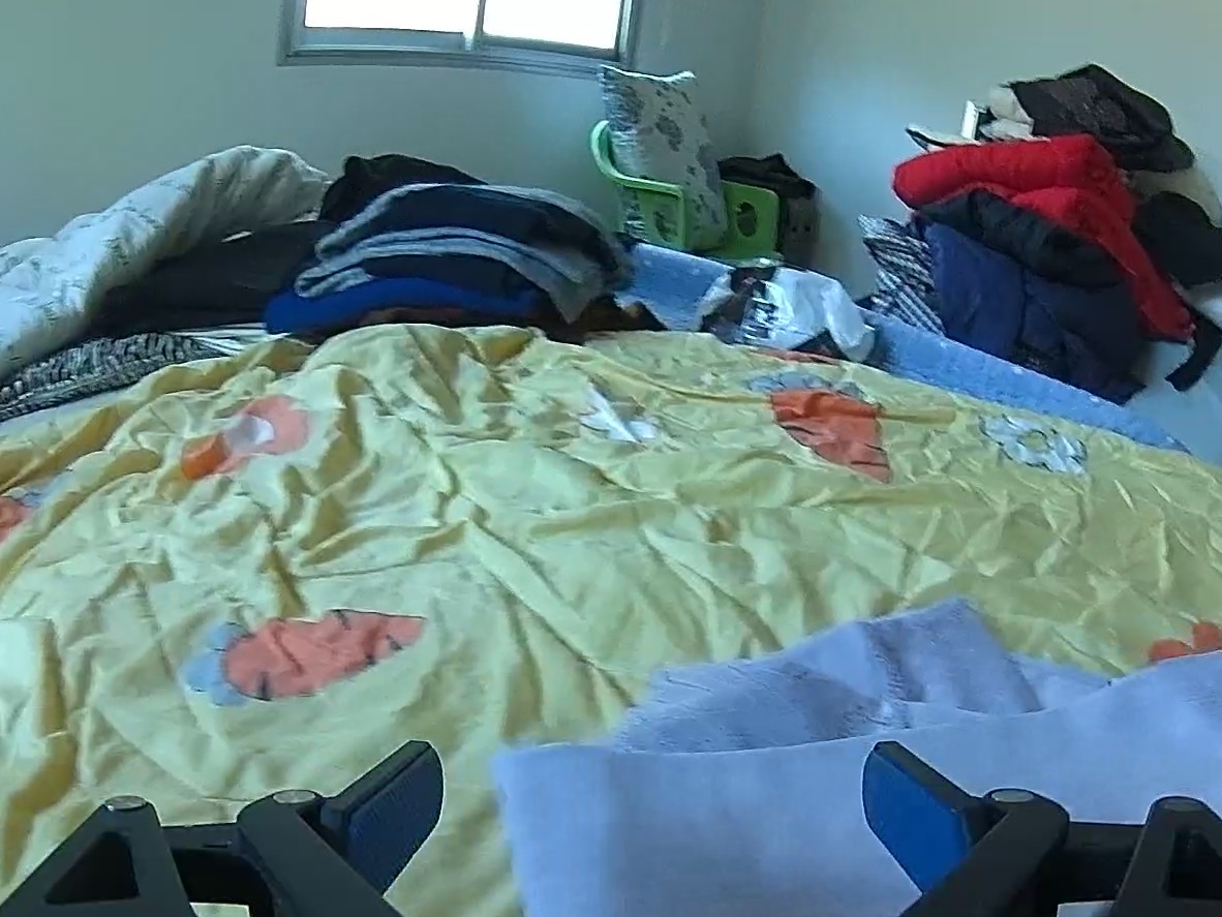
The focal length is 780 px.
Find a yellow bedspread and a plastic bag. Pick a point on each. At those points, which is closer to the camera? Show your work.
Yellow bedspread: at (210, 591), depth ≈ 29.8 cm
Plastic bag: at (778, 307), depth ≈ 75.7 cm
Comparison: 29.8 < 75.7
Closer to the camera: yellow bedspread
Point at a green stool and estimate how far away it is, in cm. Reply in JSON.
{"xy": [756, 209], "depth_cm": 215.6}
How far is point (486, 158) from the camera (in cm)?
193.7
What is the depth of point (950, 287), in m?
1.33
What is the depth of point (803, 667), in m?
0.29
